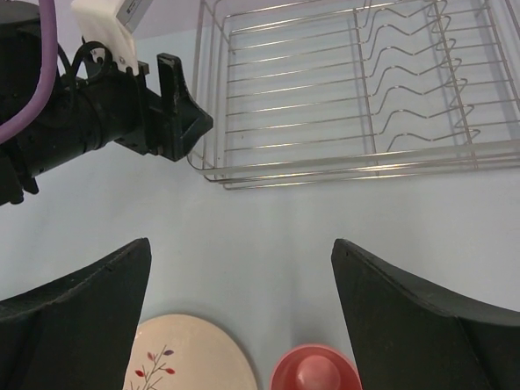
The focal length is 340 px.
In this wrist-cam shot, is the pink cup on the left or the right side of the fingers?
1: right
2: left
=> 1
Lateral offset direction of the white plate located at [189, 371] relative to the TCP: left or right?
1: left
2: right
=> 1
how far in front of the tool tip is the white plate, along the approach
=> 0.013m
